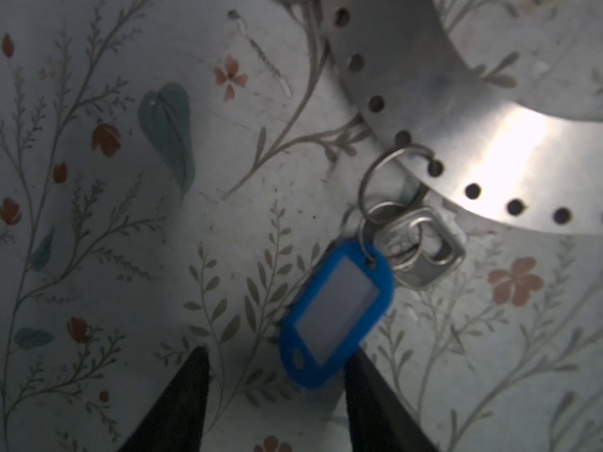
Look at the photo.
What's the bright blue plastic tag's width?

0.022 meters

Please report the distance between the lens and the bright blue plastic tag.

0.084 meters

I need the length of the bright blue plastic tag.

0.049 meters

